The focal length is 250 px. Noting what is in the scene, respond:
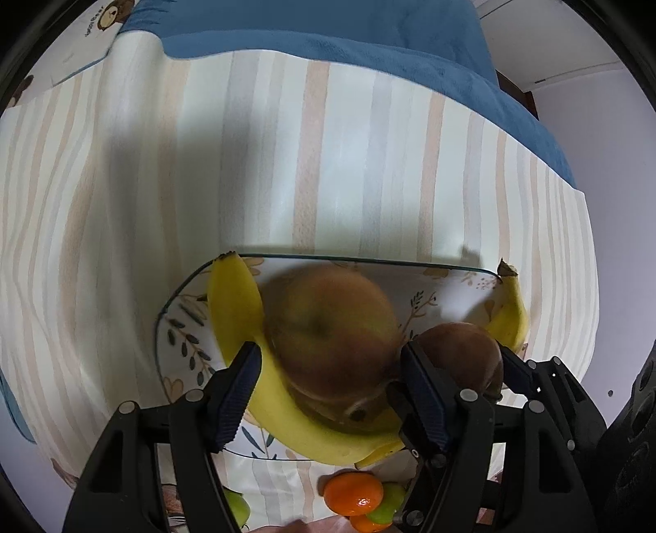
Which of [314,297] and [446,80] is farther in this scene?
[446,80]

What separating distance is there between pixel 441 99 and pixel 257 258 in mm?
160

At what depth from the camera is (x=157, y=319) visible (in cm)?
12.1

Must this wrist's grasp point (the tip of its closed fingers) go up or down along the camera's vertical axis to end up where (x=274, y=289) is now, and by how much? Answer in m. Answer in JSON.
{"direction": "up", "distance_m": 0.029}

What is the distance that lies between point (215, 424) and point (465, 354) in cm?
10.7

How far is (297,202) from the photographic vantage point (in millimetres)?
133

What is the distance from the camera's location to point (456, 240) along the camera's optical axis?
0.532ft

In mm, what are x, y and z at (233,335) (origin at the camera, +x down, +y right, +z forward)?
(27, -45, 109)

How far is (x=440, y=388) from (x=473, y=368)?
3.8cm

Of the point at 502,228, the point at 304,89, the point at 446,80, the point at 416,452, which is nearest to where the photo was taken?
the point at 416,452

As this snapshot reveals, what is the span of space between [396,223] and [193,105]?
139 mm

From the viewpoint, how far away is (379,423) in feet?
0.446

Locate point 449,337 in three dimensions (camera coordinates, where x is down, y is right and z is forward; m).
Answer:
(0.029, 0.057, 0.110)

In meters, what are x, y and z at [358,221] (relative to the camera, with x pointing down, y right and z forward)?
(-0.033, 0.016, 0.143)

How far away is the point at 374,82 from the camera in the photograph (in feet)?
0.376

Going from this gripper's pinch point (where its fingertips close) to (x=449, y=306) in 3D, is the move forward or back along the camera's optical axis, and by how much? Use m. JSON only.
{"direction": "forward", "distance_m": 0.031}

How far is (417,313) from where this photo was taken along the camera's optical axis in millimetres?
160

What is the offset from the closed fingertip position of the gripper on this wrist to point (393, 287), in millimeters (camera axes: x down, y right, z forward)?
(-29, 38, 18)

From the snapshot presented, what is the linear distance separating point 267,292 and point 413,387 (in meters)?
0.086

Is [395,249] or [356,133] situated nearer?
[356,133]

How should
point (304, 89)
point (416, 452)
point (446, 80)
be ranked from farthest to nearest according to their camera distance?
point (446, 80) → point (304, 89) → point (416, 452)

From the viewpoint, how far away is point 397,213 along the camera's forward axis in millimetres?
148

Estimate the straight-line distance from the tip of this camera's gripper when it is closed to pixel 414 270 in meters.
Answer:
0.066

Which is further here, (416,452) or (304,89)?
(304,89)

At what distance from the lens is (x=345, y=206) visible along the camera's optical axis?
0.139m

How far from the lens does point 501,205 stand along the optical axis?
16.6cm

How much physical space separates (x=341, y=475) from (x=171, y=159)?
11.72 inches
